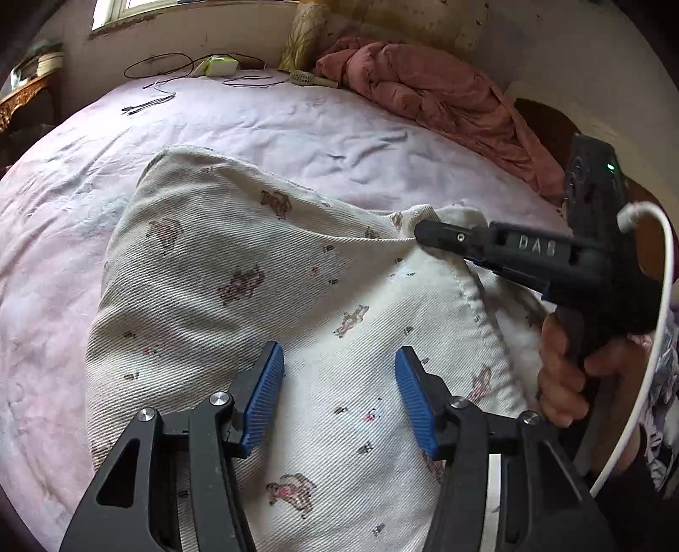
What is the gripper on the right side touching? An off-white patterned cloth
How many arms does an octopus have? An octopus has eight arms.
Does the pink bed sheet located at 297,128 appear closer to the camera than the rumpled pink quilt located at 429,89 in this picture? yes
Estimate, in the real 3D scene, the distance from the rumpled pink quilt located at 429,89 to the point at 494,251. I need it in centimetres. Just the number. 82.8
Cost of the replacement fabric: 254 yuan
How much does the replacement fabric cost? 254 yuan
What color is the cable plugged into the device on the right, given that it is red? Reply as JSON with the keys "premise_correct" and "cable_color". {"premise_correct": false, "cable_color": "white"}
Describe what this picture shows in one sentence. A hand holds a black gripper at the edge of an off-white cloth with small printed figures on a bed, while another gripper's open jaws with blue pads reach in from the bottom.
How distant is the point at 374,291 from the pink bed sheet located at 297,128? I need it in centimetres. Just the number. 36.4
